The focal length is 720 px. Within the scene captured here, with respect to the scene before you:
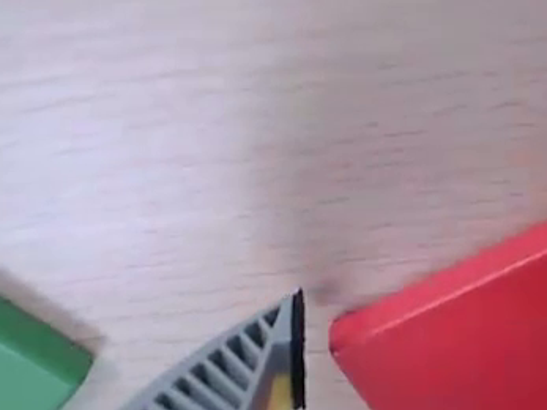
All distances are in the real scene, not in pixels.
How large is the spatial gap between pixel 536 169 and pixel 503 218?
0.010 m

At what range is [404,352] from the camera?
0.123 m

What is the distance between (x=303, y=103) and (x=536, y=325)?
2.17 inches

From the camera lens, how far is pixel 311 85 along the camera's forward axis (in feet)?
0.366

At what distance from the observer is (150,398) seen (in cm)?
9.6

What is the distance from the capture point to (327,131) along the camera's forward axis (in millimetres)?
115

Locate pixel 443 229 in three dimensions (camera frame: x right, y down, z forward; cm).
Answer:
(2.9, 0.4, 12.1)

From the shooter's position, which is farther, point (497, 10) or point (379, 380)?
point (379, 380)

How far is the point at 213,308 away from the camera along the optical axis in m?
0.131

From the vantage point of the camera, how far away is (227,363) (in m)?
0.105

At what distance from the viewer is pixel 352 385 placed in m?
0.137

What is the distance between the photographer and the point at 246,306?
131 mm

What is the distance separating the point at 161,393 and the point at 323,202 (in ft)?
0.136

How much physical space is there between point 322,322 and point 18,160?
0.059 metres

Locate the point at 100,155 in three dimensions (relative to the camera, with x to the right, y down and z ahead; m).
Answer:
(-0.028, -0.008, 0.120)

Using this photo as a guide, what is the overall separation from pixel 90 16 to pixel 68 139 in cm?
2.0

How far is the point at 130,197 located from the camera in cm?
12.3

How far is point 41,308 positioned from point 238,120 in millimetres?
52

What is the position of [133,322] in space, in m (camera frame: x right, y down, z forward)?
(-0.026, 0.022, 0.134)
